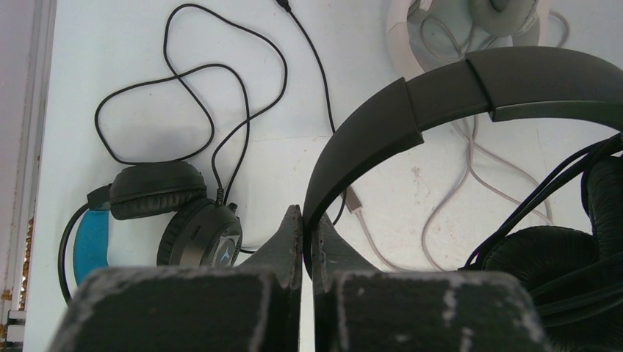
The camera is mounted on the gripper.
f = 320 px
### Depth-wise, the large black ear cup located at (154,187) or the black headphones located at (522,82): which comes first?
the black headphones

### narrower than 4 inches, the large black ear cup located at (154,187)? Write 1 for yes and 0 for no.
1

